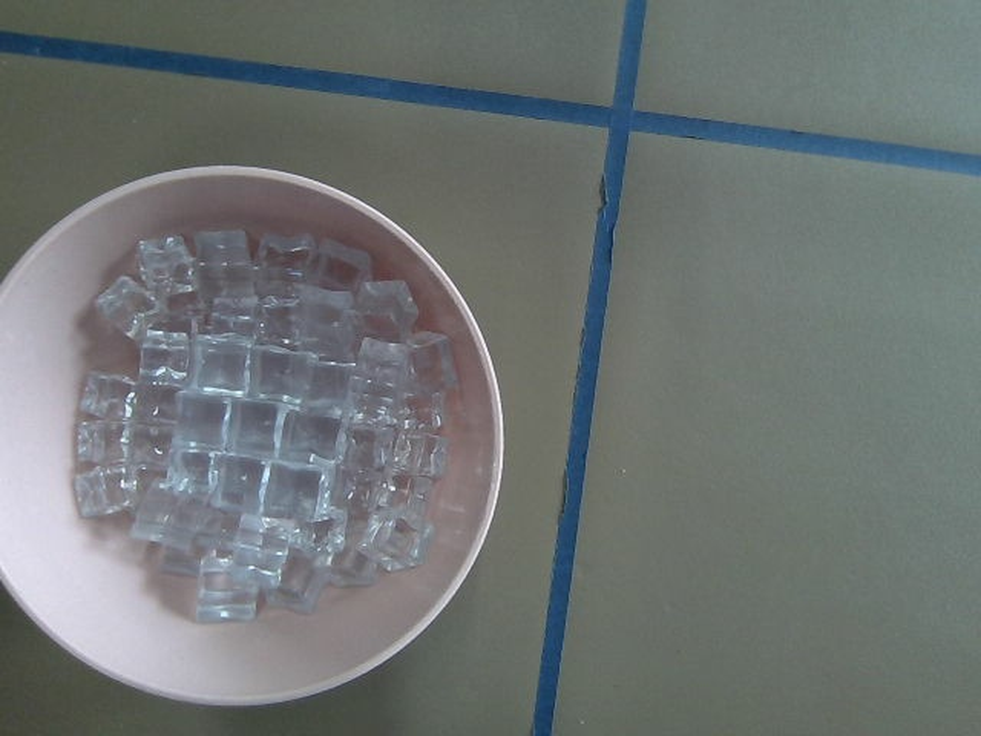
Someone directly behind the camera, looking where it looks, wants to face the ice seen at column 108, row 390. Should they turn right or left? left
Would a gripper nudging the ice straight to the image's closest side edge push it left or right? left
Left or right: which direction should I push the pink bowl seen at column 89, row 583 to close its gap with the photo's centre line? right
